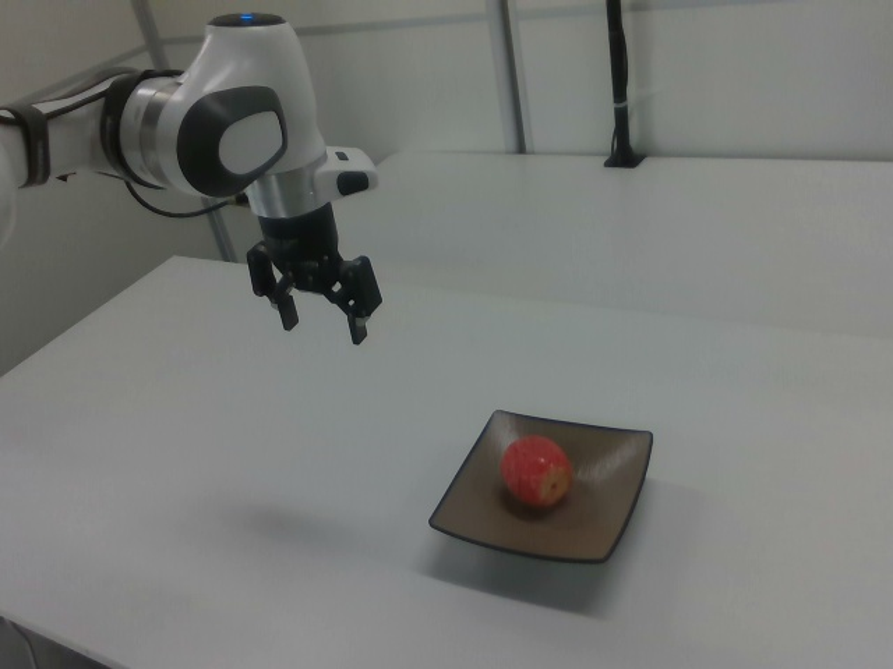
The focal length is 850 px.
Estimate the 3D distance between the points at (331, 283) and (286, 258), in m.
0.058
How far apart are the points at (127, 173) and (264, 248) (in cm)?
19.3
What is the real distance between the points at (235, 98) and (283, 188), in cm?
11.3
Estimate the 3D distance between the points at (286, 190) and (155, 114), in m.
0.143
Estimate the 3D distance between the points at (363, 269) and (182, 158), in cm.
23.6
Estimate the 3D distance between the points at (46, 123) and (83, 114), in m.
0.040
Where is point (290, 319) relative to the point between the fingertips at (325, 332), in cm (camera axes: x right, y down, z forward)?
-4.1, -1.4, 1.1
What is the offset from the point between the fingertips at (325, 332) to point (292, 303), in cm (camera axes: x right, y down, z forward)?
-3.9, -3.3, 0.8
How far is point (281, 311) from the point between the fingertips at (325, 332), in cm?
5.5
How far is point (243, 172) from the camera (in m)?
0.721
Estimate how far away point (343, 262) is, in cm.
87.6
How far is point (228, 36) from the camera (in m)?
0.721
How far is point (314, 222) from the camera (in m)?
0.839
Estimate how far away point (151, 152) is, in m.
0.707
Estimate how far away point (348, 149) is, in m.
0.861
